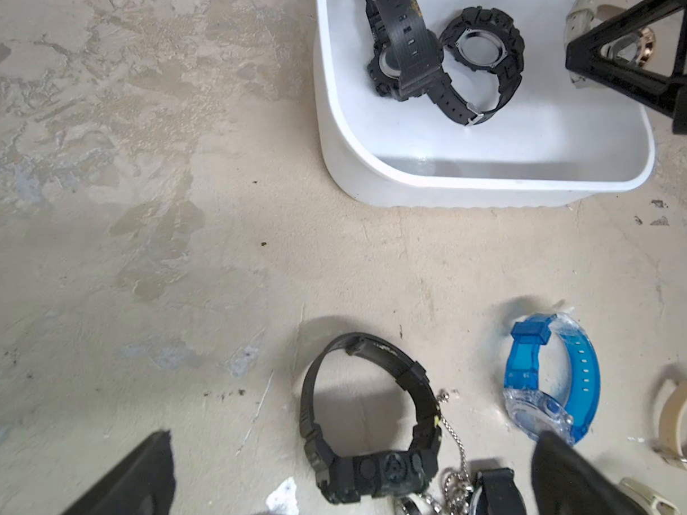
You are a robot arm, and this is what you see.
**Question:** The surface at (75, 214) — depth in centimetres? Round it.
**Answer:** About 21 cm.

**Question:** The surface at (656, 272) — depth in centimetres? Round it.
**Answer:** It's 32 cm away.

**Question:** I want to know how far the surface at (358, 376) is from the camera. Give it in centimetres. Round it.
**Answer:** Approximately 23 cm.

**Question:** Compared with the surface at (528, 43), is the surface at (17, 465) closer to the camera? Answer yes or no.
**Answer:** Yes

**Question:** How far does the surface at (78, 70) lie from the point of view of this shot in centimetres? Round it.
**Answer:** Roughly 22 cm from the viewpoint.

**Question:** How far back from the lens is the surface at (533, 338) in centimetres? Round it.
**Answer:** Roughly 24 cm.

